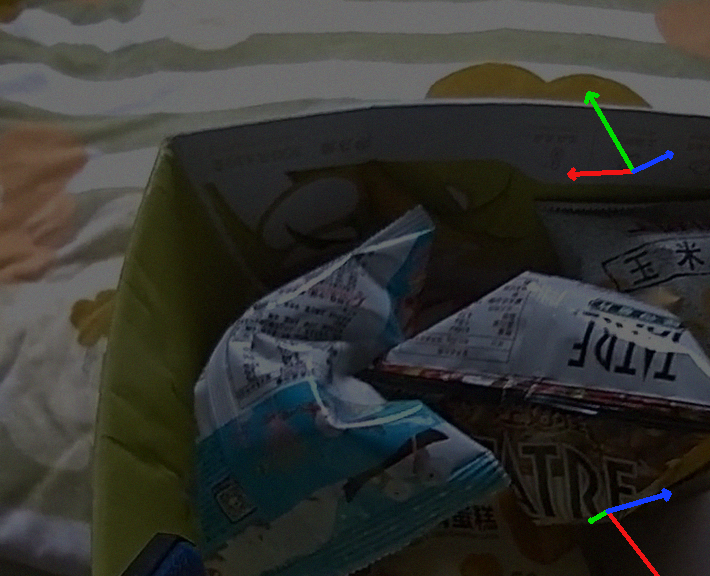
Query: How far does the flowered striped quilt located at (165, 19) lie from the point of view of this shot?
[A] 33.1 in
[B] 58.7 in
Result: [A]
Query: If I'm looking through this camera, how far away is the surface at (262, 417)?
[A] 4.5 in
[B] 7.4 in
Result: [B]
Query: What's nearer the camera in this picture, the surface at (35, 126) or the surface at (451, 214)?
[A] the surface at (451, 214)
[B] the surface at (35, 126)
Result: [A]
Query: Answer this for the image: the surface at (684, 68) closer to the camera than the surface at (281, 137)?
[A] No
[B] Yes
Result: [A]
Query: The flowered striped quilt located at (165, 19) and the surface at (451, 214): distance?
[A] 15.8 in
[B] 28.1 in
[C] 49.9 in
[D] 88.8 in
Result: [B]
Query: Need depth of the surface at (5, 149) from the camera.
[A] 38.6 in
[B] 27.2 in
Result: [B]
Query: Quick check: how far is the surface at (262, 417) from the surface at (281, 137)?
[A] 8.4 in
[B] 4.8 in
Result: [B]
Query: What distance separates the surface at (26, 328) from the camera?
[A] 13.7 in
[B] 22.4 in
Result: [B]
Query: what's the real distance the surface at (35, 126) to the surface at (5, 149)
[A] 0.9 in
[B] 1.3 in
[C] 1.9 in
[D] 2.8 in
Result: [C]
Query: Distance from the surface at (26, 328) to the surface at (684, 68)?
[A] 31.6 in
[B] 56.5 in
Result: [A]
